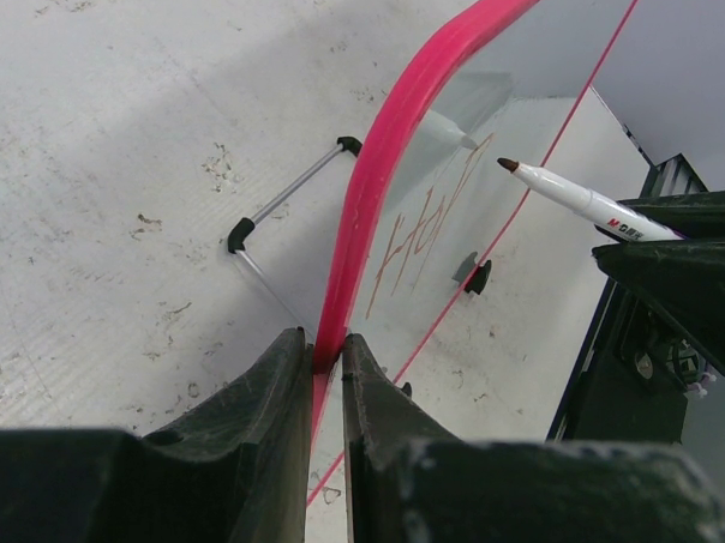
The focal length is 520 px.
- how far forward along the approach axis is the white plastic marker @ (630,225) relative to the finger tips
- Still 52mm.
